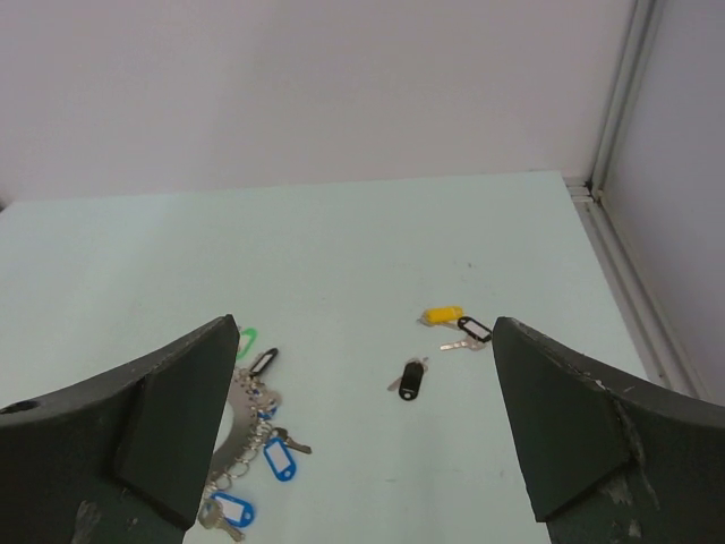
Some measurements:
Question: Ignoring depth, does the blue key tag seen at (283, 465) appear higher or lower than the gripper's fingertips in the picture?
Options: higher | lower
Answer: lower

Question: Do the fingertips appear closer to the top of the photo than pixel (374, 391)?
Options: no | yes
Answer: yes

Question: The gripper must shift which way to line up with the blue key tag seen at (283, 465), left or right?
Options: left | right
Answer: left

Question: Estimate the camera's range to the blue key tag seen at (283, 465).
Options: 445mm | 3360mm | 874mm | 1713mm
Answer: 445mm

